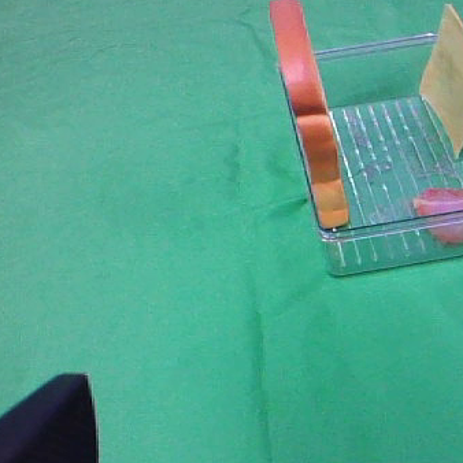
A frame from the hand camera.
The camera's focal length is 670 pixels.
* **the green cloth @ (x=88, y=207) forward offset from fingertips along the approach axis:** 38.2 centimeters.
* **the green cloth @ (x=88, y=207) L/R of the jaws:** Left.
